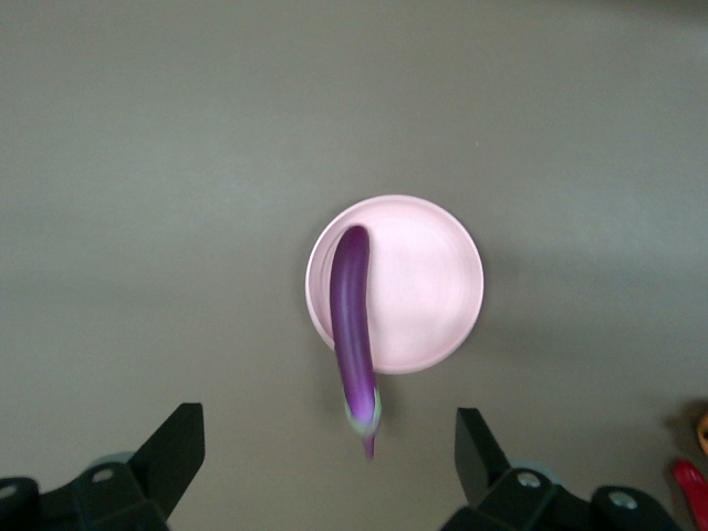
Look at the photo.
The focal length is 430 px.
- Estimate the distance between the camera and pixel (566, 319). Tell me briefly.
- The image puts pixel (566, 319) at a depth of 500 millimeters.
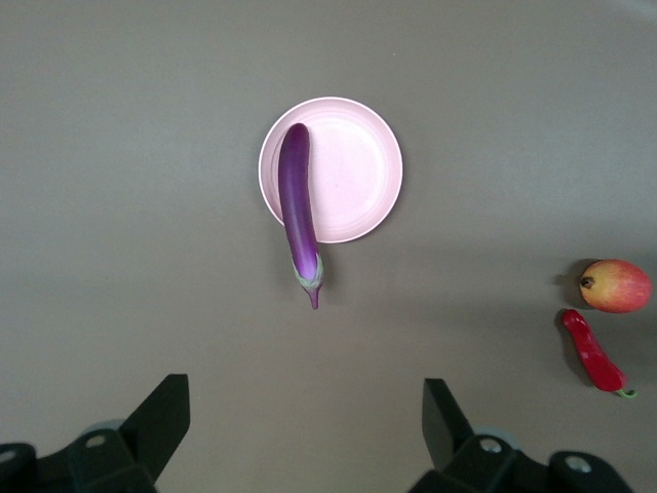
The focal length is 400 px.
- Estimate the distance between the camera and pixel (340, 344). Tell me briefly.
- The image puts pixel (340, 344) at a depth of 604 millimeters.
